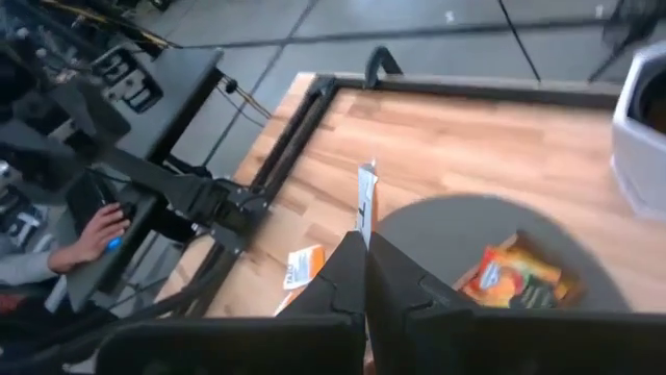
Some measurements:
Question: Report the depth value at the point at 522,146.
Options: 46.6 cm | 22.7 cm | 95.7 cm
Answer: 46.6 cm

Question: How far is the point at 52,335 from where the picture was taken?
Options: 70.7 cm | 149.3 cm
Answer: 149.3 cm

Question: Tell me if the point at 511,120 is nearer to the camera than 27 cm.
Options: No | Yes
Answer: No

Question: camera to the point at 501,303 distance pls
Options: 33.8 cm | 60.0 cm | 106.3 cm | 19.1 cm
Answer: 33.8 cm

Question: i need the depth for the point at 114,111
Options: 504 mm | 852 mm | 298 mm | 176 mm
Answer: 298 mm

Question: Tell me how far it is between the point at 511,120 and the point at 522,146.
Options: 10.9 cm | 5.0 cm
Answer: 5.0 cm

